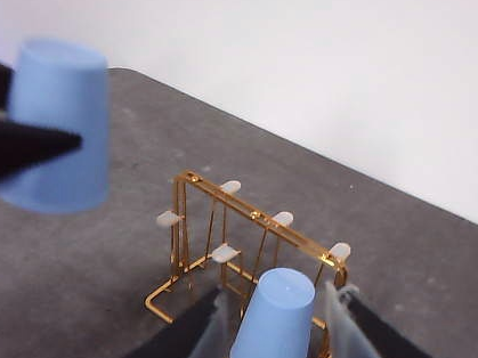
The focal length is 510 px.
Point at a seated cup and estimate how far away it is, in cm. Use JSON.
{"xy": [275, 327], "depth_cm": 48.1}
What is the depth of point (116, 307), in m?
0.623
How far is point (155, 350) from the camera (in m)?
0.093
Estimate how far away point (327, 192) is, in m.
0.883
